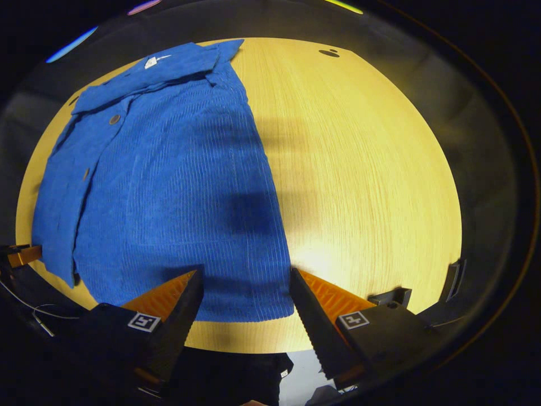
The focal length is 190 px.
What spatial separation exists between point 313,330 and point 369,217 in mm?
127

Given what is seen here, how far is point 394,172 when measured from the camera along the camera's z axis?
0.18 metres

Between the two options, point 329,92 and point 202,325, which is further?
point 329,92

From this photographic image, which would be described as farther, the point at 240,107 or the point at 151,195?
the point at 240,107

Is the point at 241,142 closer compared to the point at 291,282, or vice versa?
the point at 291,282

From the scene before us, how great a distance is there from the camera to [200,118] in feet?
0.58

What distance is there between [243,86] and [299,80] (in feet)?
0.30

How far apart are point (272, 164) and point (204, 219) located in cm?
8.5

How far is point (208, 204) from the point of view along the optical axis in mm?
151

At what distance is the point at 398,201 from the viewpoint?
170 mm

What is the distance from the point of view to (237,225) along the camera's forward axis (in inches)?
5.89

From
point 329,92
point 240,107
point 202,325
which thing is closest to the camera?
point 202,325

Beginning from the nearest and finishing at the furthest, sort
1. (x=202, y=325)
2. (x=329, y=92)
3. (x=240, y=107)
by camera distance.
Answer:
1. (x=202, y=325)
2. (x=240, y=107)
3. (x=329, y=92)

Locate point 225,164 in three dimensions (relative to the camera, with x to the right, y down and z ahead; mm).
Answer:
(-41, -41, 163)

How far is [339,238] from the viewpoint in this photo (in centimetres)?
15.5

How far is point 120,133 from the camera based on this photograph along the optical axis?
175 mm

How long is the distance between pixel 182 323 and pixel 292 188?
148 mm

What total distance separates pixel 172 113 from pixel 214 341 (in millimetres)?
307

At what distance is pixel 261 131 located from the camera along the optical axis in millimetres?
182

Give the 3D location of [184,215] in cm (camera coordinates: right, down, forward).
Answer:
(-7.5, 1.3, 14.7)

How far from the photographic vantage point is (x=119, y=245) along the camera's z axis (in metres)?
0.14

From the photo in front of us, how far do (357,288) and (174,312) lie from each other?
0.511ft

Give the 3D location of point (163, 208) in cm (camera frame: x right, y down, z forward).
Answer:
(-9.9, 0.5, 14.7)
